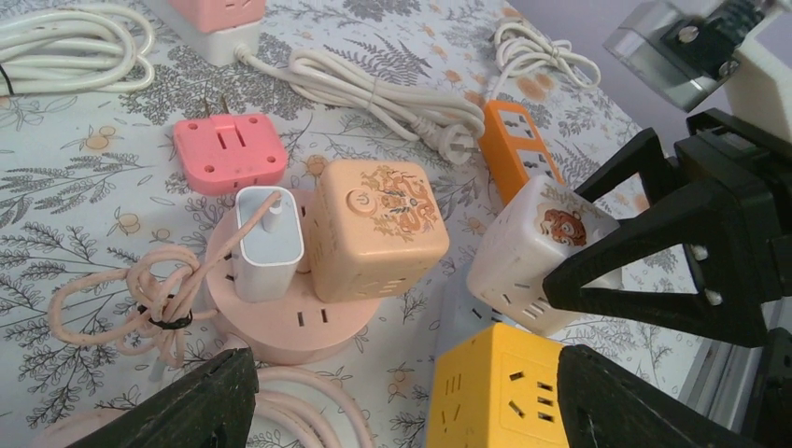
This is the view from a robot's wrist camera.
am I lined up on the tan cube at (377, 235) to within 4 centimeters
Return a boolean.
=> True
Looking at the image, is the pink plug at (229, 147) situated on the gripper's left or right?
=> Left, as far as I can tell.
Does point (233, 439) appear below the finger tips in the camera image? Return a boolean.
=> True.
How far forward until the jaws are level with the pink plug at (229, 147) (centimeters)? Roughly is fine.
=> It's 19 centimeters.
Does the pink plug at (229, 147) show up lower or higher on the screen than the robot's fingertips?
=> The pink plug at (229, 147) is higher in the image.
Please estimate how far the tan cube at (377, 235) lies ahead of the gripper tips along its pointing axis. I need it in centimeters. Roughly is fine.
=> About 9 centimeters, forward only.
